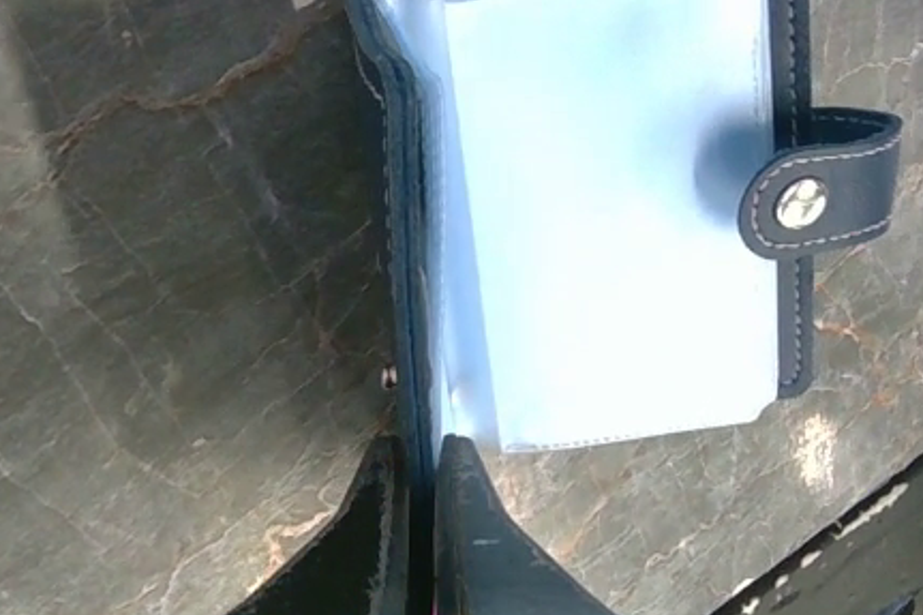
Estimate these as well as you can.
**lateral offset of the card holder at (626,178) from the gripper fingers (m)?**
right 0.034

